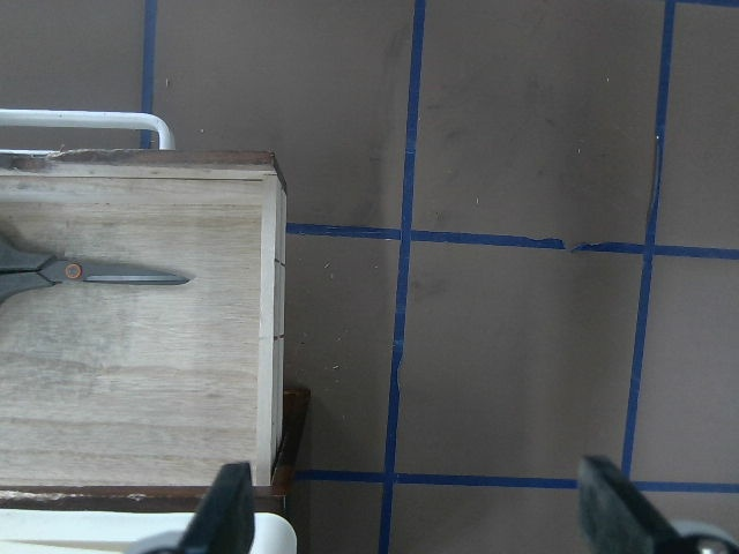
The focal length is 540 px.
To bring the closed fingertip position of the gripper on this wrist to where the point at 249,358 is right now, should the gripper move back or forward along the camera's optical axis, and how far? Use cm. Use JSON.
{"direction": "forward", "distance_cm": 22.6}

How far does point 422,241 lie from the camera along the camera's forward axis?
506 millimetres

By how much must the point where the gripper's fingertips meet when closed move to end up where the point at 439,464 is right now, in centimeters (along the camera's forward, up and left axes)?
(36.4, -12.4, -5.5)

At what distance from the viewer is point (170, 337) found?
38.7 centimetres

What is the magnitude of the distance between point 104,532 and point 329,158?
341 mm

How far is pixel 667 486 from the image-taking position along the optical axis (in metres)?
0.538

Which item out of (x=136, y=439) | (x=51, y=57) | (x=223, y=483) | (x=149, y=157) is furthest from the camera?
(x=51, y=57)

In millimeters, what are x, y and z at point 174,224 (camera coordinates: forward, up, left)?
(391, 40, 143)

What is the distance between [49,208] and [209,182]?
13.1 centimetres

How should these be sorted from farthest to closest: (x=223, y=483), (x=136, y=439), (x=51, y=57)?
(x=51, y=57)
(x=136, y=439)
(x=223, y=483)

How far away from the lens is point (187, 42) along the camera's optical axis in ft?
1.584

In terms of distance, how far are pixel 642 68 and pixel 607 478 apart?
1.607 feet

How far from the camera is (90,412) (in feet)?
1.252

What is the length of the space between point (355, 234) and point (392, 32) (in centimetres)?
18.7

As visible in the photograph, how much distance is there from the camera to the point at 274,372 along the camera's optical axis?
0.351 meters

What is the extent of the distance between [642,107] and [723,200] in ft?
0.396

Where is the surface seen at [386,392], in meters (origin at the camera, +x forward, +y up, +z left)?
(0.516, -0.110, -0.015)

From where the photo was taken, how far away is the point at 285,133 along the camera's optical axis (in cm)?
49.3

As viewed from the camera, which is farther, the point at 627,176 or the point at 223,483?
the point at 627,176

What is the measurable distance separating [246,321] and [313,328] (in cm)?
12.6

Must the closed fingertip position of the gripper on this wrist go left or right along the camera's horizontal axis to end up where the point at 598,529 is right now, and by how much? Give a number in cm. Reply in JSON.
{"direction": "right", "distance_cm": 4.4}

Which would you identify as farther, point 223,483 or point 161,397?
point 161,397

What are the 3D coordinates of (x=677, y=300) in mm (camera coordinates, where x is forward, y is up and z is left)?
(523, -21, -299)

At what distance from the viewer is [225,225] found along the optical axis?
0.390m

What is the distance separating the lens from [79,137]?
1.592 feet

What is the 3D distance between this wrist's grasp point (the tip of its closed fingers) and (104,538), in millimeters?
216

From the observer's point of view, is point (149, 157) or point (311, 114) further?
point (311, 114)
